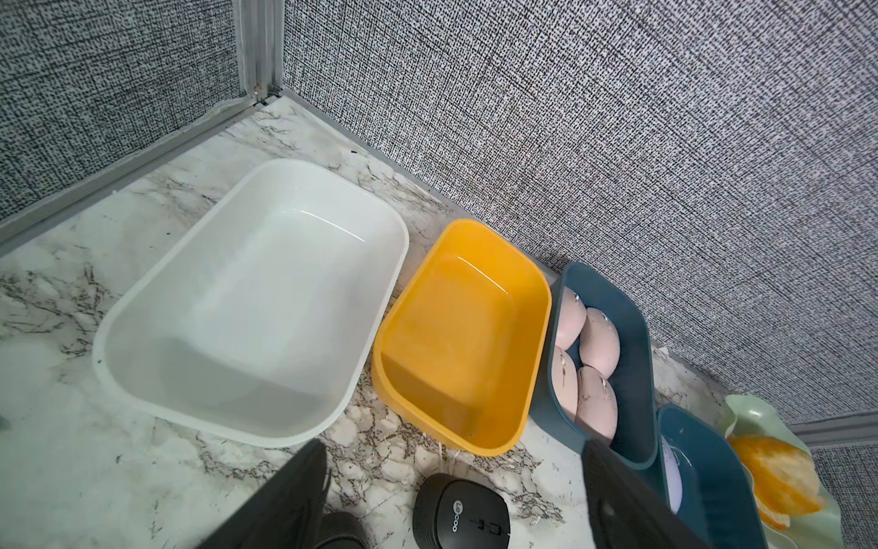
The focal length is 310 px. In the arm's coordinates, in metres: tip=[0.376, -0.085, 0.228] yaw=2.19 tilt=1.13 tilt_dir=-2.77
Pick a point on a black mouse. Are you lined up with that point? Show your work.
Black mouse: at (461, 513)
Spot straight below the gripper: (330, 484)
Error right in the picture ≈ 0.106 m
Error up in the picture ≈ -0.019 m
Picture right, in the arm's axes = (cos(yaw), sin(yaw)) = (cos(2.19), sin(2.19)) = (-0.580, 0.814)
Picture up, in the arm's axes = (-sin(yaw), cos(yaw)) = (-0.814, -0.580)
Move = error right × picture right + error up × picture up = 0.106 × (-0.580, 0.814) + (-0.019) × (-0.814, -0.580) = (-0.046, 0.097) m
New position = tip + move = (0.376, -0.085) + (-0.046, 0.097) = (0.330, 0.012) m
Length of the move = √((-0.046)² + 0.097²) = 0.107 m
Lined up (within 0.02 m)? 0.107 ≥ 0.02, so no
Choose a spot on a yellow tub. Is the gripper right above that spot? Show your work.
Yellow tub: at (461, 332)
Spot straight below the gripper: (330, 484)
Error right in the picture ≈ 0.125 m
Error up in the picture ≈ 0.149 m
Picture right, in the arm's axes = (cos(yaw), sin(yaw)) = (cos(2.19), sin(2.19)) = (-0.580, 0.814)
Picture up, in the arm's axes = (-sin(yaw), cos(yaw)) = (-0.814, -0.580)
Move = error right × picture right + error up × picture up = 0.125 × (-0.580, 0.814) + 0.149 × (-0.814, -0.580) = (-0.194, 0.015) m
New position = tip + move = (0.376, -0.085) + (-0.194, 0.015) = (0.182, -0.070) m
Length of the move = √((-0.194)² + 0.015²) = 0.195 m
Lined up (within 0.02 m)? 0.195 ≥ 0.02, so no
